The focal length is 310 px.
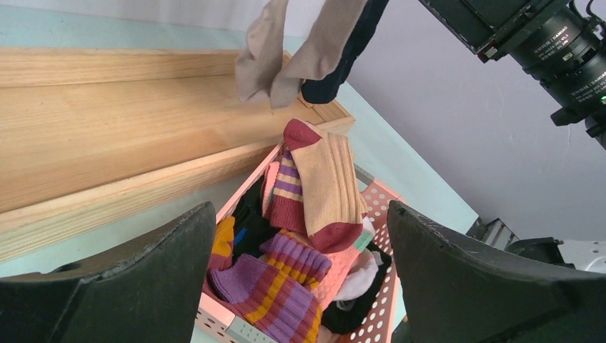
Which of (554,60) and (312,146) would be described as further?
(312,146)

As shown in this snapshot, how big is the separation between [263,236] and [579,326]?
36.1 centimetres

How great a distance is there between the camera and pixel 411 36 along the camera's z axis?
801 millimetres

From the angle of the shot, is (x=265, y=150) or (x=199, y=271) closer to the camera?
(x=199, y=271)

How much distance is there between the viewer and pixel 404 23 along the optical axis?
2.641 ft

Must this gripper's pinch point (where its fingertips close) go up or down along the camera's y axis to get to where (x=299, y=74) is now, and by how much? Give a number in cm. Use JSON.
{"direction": "up", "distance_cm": 14.6}

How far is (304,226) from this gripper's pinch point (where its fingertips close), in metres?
0.25

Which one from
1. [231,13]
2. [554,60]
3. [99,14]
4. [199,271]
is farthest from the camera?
[231,13]

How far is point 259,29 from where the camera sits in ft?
1.15

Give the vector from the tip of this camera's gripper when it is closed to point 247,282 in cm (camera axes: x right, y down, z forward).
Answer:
(-5.8, 9.7, 16.9)

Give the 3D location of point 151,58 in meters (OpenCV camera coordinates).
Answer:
(-0.236, -0.176, 0.470)

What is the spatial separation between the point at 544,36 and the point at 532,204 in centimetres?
56.5

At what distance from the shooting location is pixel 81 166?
1.146 feet

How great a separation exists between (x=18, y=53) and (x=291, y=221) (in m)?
0.38

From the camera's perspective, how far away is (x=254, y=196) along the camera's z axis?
15.19 inches

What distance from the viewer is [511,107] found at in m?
0.70

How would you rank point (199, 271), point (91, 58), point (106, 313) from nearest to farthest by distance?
point (106, 313) → point (199, 271) → point (91, 58)

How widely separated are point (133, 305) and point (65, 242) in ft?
0.96

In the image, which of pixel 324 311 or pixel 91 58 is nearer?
pixel 324 311

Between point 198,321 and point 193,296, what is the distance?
0.20 metres

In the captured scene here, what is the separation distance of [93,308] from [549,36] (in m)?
0.38

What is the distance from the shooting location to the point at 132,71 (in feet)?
1.52

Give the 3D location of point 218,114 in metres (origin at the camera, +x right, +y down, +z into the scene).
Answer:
(-0.146, -0.098, 0.520)

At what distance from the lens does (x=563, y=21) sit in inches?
11.02

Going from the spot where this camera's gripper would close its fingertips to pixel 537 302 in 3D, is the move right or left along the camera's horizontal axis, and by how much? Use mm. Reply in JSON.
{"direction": "right", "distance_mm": 43}

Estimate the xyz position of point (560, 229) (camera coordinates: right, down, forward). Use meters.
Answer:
(0.582, 0.128, 0.690)

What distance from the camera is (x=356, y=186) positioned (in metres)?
0.40
